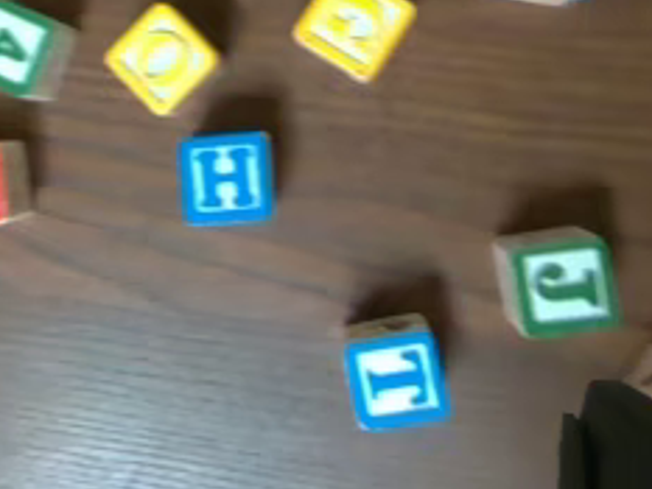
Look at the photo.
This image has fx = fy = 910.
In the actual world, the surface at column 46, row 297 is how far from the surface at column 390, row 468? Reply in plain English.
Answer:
Best guess: 5.8 inches.
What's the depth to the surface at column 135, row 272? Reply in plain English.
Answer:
Close to 13.9 inches.
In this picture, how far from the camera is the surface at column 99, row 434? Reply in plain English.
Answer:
The camera is 14.2 inches from the surface at column 99, row 434.
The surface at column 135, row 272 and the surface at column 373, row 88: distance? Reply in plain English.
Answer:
roughly 4.5 inches
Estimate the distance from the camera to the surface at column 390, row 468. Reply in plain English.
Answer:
Roughly 14.2 inches.
